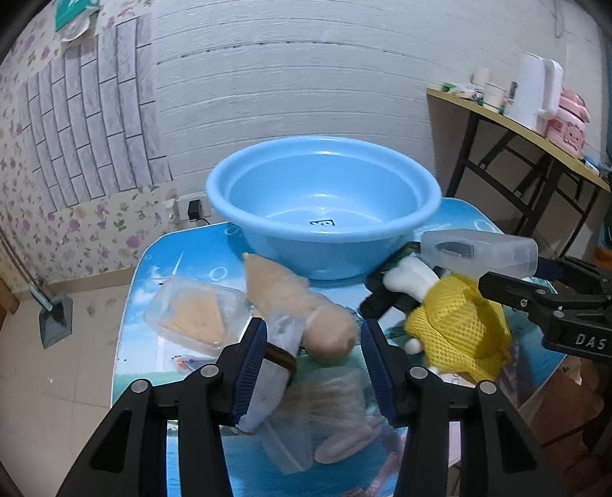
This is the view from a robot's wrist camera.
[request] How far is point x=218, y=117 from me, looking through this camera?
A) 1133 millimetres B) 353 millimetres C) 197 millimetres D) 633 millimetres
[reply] D)
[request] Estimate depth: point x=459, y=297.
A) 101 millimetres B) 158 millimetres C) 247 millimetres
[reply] B)
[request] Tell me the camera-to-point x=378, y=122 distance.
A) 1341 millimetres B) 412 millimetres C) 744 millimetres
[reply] C)
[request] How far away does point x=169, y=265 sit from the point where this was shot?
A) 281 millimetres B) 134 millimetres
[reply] A)
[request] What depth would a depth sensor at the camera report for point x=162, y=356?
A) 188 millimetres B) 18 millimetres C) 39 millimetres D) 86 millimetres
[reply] A)
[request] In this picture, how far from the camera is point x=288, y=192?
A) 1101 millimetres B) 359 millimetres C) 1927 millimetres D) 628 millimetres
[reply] B)
